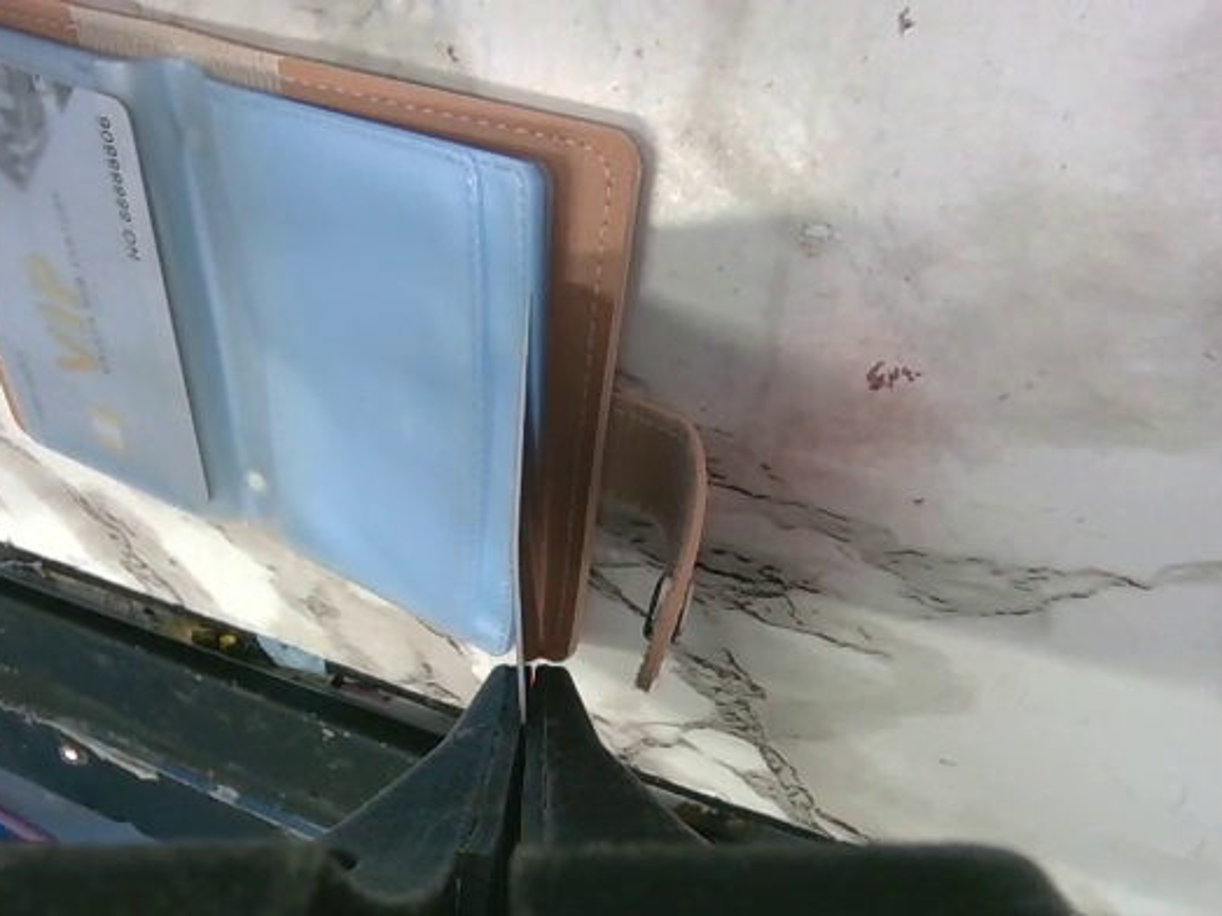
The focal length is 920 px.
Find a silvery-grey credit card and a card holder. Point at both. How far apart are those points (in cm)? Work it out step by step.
Silvery-grey credit card: pixel (33, 157), depth ≈ 16.0 cm
Card holder: pixel (349, 262), depth ≈ 14.4 cm
Offset in the image plane ≈ 6.4 cm
Depth offset = 16.0 - 14.4 = 1.6 cm
Total distance = sqrt(offset in the image plane^2 + depth offset^2) = sqrt(6.4^2 + 1.6^2) = 6.6 cm
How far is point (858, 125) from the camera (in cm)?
11.2
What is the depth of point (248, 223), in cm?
15.1
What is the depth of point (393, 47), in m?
0.133
